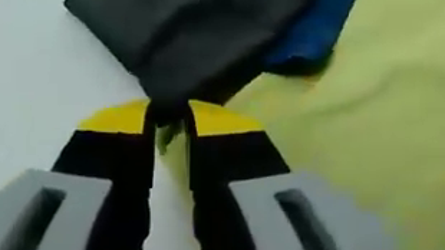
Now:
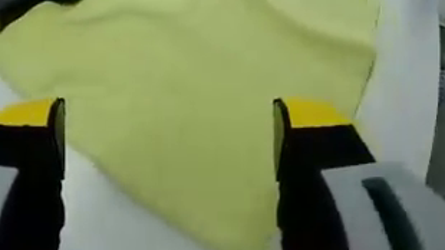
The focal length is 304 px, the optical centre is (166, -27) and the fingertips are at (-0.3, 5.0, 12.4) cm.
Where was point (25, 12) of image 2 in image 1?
[231, 96]
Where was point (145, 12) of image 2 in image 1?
[429, 76]
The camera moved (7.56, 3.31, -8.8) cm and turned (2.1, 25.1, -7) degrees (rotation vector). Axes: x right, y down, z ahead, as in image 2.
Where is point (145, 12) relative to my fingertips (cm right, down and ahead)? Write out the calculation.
Match in image 1: (429, 76)
Lens distortion: too large to triangulate
Depth ≈ 22.1 cm
Right of the camera = (x - centre x) · depth / focal length = (145 - 166) · 22.1 / 304 = -1.5 cm
Down from the camera = (y - centre y) · depth / focal length = (12 - (-27)) · 22.1 / 304 = 2.8 cm
Offset = (right, down, depth) - fingertips = (-1.5, 2.8, 22.1) - (-0.3, 5.0, 12.4) = (-1.2, -2.2, 9.7) cm
Would the fingertips close on that exact spot? no
